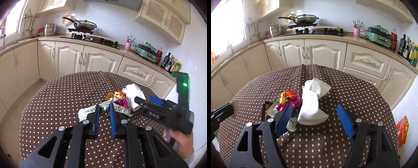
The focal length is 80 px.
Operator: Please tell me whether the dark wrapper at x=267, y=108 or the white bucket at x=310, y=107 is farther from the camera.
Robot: the dark wrapper
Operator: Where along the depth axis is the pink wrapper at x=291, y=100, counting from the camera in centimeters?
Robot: about 15.5 centimetres
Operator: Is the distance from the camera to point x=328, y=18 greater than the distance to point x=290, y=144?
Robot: yes
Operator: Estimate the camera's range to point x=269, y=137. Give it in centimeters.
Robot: about 4.8 centimetres
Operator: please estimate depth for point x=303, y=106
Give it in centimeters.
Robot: about 12.2 centimetres
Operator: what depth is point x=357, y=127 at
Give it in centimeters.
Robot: about 6.4 centimetres
